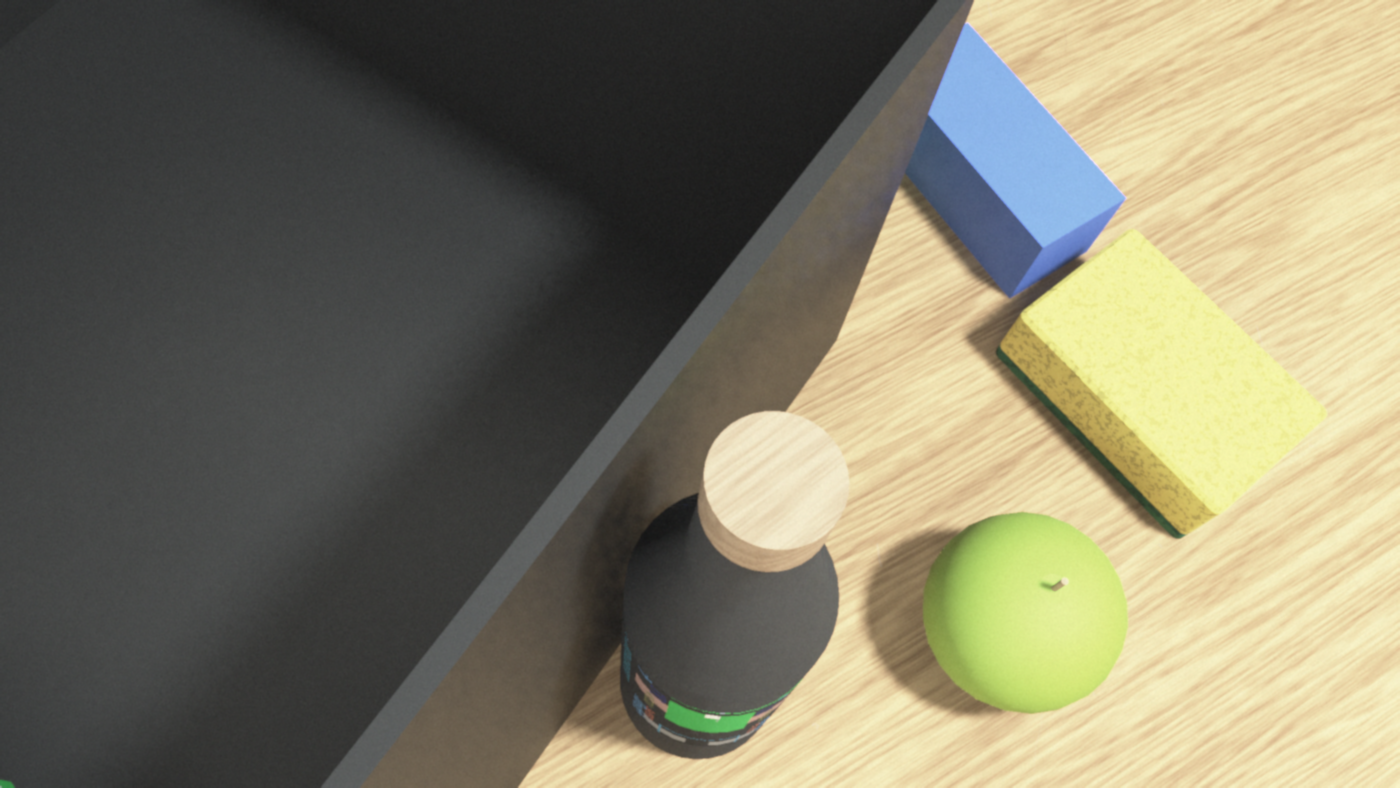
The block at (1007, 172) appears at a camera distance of 50.1 centimeters.
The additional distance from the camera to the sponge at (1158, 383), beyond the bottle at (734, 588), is 20.8 centimeters.
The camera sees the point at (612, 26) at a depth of 41.8 centimeters.
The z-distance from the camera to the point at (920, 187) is 54.6 centimeters.
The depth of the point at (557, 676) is 35.8 centimeters.
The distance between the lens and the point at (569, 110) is 48.2 centimeters.
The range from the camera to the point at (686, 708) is 33.7 centimeters.
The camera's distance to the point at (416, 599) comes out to 45.1 centimeters.
